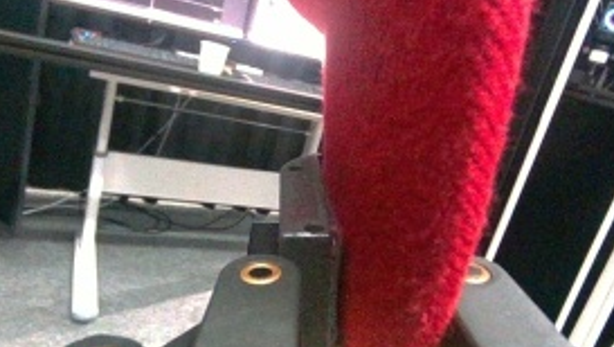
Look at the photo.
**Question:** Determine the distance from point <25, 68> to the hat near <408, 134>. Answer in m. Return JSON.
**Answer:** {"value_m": 1.584}

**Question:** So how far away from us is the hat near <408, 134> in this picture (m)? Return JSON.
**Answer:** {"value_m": 0.063}

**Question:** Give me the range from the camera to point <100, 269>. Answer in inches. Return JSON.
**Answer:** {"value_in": 62.3}

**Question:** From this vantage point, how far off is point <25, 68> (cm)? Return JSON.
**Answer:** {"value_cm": 138.1}

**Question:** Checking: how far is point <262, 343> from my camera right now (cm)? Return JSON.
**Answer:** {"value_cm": 5.9}

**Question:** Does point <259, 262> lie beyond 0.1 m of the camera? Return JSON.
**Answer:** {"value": false}

